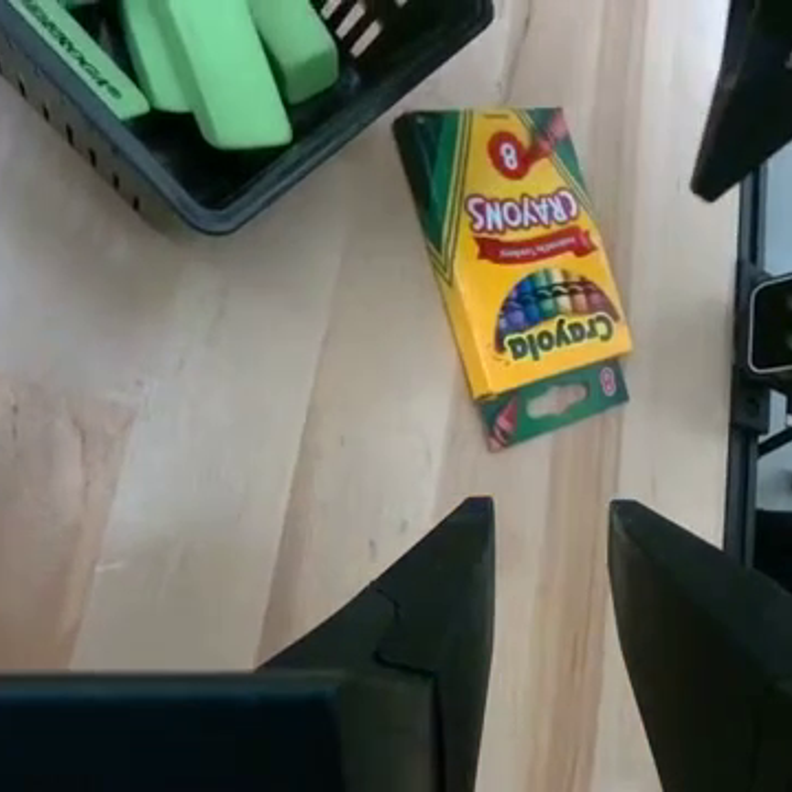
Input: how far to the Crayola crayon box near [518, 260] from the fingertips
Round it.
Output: 15 cm
